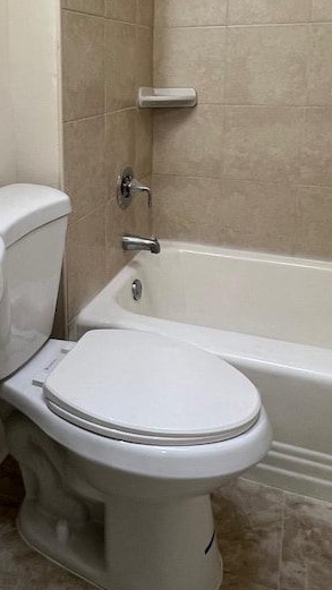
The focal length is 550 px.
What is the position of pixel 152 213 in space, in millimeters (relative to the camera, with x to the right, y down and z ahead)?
(-56, -332, 2166)

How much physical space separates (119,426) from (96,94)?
93 centimetres

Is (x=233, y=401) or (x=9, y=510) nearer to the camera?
(x=233, y=401)

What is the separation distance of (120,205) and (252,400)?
35.0 inches

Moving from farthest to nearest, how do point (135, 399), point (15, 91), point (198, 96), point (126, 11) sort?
1. point (198, 96)
2. point (126, 11)
3. point (15, 91)
4. point (135, 399)

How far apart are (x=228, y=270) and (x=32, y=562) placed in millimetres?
1158

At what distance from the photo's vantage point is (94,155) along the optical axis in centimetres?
156

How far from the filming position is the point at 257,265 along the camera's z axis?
209 centimetres

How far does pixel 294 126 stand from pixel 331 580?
131cm

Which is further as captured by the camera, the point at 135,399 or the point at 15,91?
the point at 15,91

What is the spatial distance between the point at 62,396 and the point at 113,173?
2.76 ft

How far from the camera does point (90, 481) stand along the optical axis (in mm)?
1162

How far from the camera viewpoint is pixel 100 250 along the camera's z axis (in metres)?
1.69

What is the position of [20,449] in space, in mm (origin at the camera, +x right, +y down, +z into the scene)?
(-338, 339, 1327)

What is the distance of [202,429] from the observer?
105cm

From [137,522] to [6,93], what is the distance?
3.38ft

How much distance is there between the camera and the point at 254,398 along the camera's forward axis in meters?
1.15

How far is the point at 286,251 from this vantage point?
2.10 meters

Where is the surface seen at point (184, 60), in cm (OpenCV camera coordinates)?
(7, -86, 192)

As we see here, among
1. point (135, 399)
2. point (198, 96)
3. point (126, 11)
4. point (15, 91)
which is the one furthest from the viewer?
point (198, 96)

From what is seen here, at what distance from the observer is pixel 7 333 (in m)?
1.14

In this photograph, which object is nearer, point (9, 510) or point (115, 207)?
point (9, 510)

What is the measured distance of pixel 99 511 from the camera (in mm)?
1385
